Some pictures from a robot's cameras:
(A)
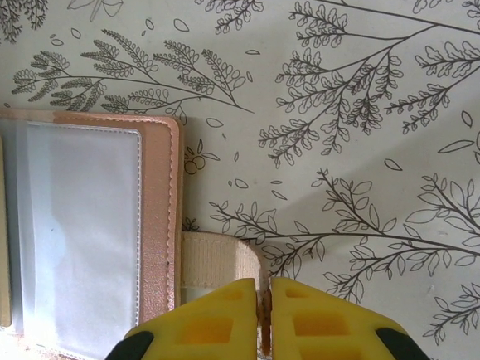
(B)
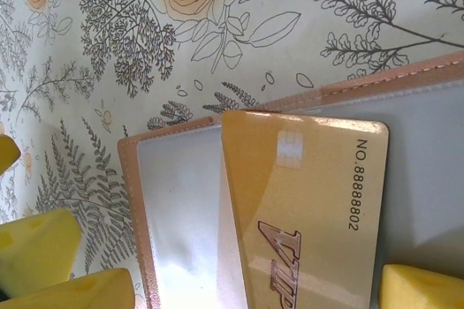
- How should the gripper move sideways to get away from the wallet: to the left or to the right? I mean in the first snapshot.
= right
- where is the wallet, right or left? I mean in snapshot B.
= right
